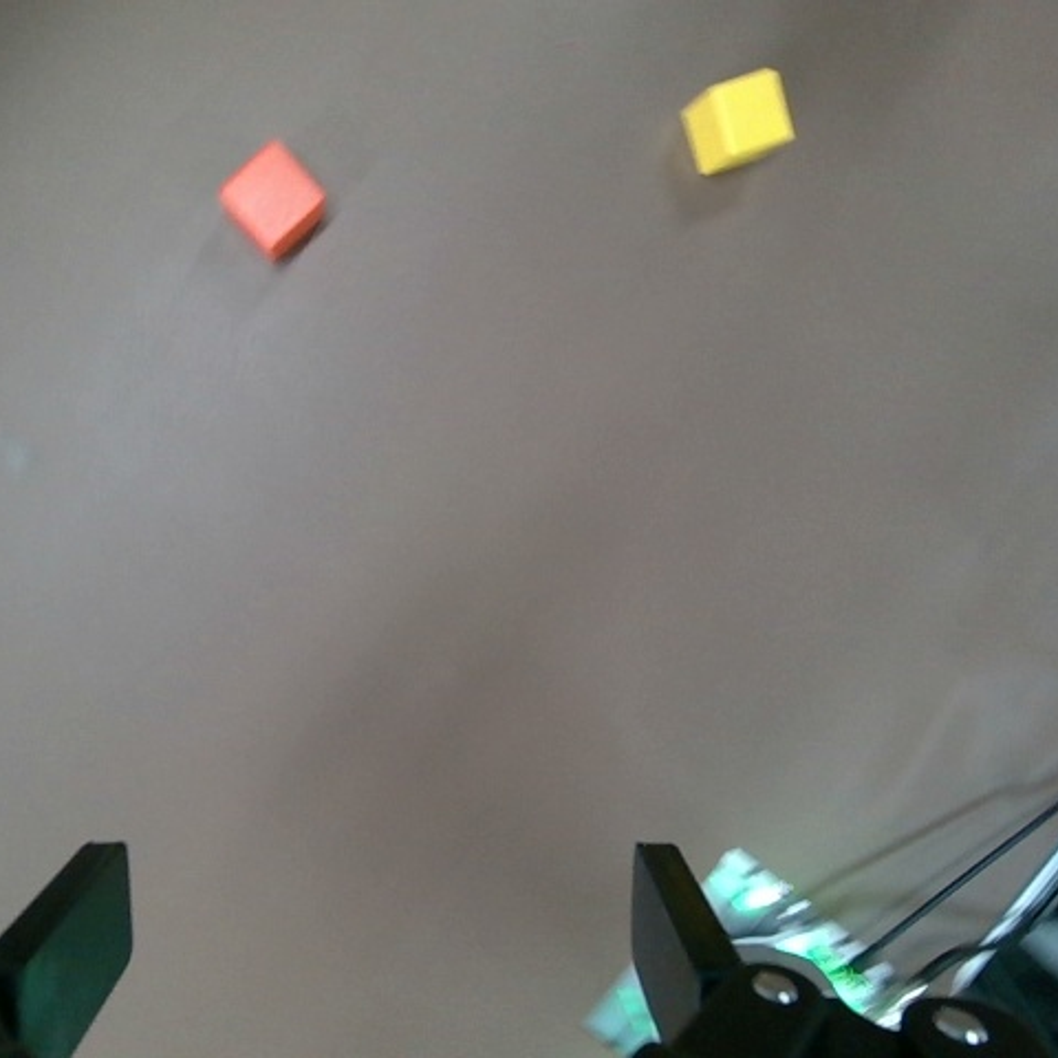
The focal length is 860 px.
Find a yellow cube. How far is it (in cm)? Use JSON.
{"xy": [737, 120], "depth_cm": 59.2}
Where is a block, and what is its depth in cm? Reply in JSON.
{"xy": [272, 197], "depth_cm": 54.5}
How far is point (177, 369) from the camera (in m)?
0.595
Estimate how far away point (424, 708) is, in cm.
65.9
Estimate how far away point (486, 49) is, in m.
0.604
